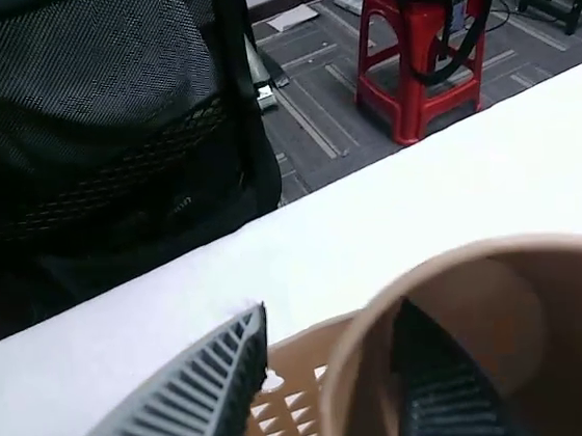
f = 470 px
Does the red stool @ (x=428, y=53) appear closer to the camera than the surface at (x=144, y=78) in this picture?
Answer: Nope.
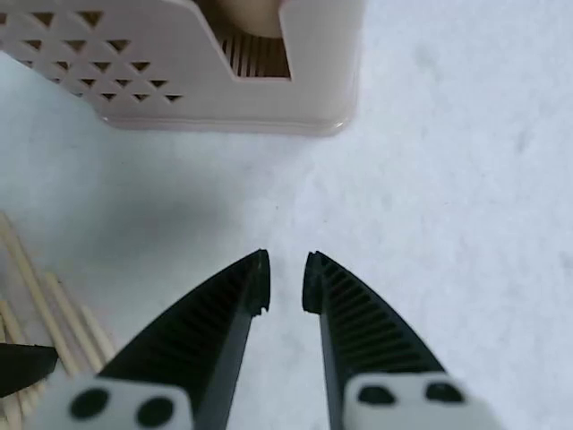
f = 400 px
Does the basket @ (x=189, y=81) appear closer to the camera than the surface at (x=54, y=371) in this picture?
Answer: Yep.
